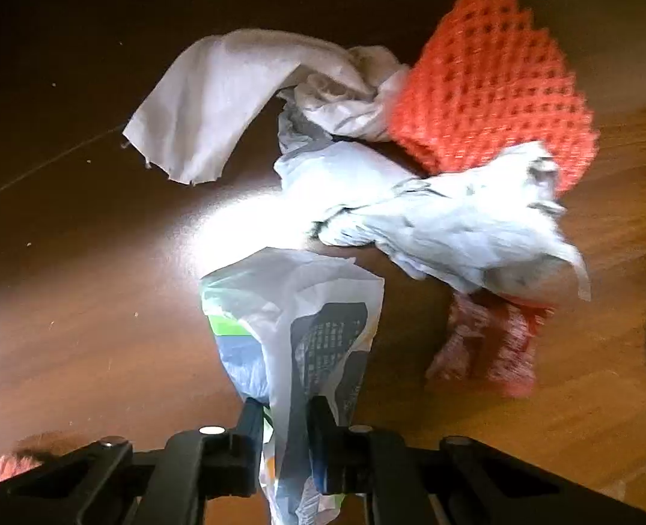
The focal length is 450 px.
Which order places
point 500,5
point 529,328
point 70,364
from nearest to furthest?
point 500,5 < point 529,328 < point 70,364

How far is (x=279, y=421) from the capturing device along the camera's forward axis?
4.82 inches

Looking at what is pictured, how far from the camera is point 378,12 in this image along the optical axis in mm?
193

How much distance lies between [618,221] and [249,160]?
0.196 m

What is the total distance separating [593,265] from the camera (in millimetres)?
206

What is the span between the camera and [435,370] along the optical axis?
202mm

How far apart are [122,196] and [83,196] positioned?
0.075ft

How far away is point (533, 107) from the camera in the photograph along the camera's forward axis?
0.167 meters

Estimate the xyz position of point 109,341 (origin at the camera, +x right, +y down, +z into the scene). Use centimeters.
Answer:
(-11.1, 4.0, 20.9)

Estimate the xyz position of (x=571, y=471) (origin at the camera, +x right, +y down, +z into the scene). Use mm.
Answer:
(153, 120, 215)

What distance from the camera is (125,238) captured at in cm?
20.6

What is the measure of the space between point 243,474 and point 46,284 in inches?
7.01

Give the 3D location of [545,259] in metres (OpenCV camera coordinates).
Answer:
(0.069, -0.002, 0.126)

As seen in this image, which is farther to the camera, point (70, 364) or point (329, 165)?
point (70, 364)

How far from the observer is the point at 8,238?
204mm

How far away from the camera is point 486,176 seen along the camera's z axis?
0.134m

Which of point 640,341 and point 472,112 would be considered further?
point 640,341

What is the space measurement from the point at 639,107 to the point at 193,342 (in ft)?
0.915

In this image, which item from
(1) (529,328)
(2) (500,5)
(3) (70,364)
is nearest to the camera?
(2) (500,5)

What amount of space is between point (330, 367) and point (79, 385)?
15.8 centimetres

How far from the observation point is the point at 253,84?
0.529 feet

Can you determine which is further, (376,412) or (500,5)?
(376,412)

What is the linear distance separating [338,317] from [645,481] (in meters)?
0.263
